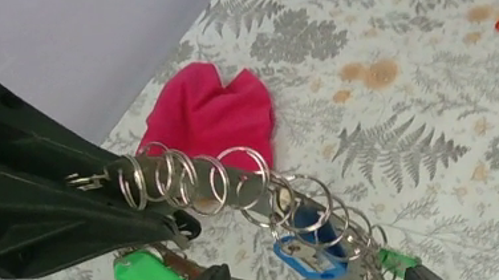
Is the gripper's right side, from the camera's view, the side facing the green tag located at (x=140, y=271)?
=> no
To move the view from the green tag located at (x=140, y=271) over to the blue tag located at (x=311, y=263), should the camera pan right or left?
=> right
